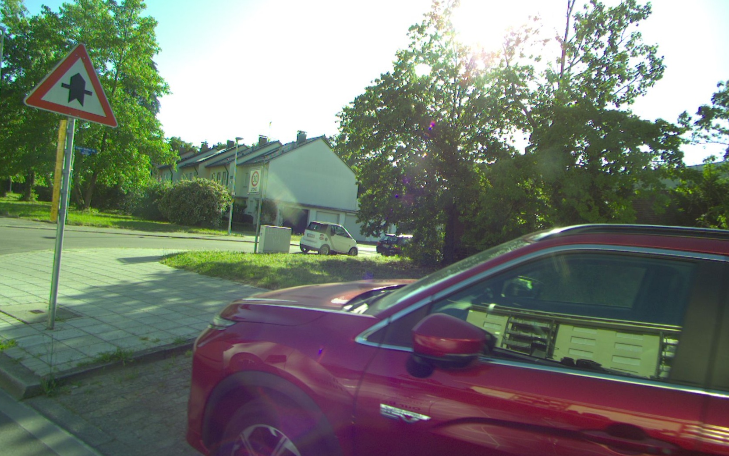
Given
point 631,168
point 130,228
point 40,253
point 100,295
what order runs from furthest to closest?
point 130,228
point 40,253
point 631,168
point 100,295

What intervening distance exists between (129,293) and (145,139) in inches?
995

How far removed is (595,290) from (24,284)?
309 inches

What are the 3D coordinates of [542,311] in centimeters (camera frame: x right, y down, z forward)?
(121, 54, 288)

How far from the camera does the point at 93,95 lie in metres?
4.64

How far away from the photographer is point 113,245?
1469 centimetres

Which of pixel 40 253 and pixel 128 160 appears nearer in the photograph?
pixel 40 253

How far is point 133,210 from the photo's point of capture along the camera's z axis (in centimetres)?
3543

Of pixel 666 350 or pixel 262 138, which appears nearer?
pixel 666 350

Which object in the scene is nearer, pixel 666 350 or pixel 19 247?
pixel 666 350

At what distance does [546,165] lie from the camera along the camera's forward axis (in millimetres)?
9451

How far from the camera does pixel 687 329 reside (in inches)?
55.5

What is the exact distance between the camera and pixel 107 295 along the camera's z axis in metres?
6.36

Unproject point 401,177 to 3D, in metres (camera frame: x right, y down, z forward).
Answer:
(1.32, -1.69, 15.10)

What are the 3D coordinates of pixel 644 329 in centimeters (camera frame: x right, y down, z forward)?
(151, 53, 228)

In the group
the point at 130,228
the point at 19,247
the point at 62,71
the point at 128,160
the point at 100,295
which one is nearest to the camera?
the point at 62,71

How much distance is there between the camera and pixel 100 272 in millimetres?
8176

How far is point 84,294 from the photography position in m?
6.25

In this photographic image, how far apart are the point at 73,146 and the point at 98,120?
26.9 metres

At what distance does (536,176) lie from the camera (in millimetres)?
10607

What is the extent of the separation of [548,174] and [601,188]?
1.39 metres

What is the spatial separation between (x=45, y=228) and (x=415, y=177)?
49.8 ft

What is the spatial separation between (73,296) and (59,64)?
3203 millimetres
